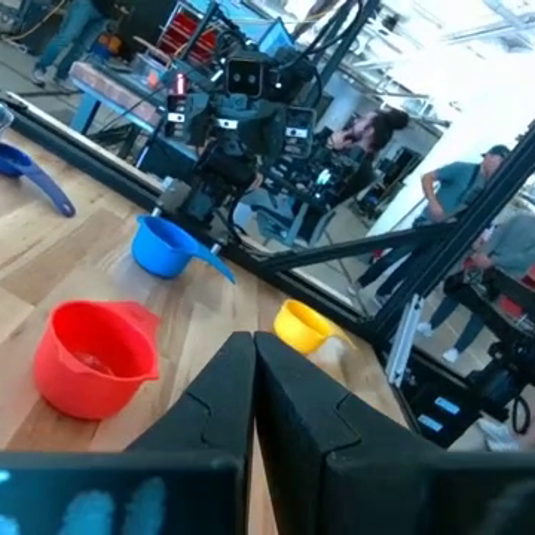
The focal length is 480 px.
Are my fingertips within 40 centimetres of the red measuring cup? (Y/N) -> Y
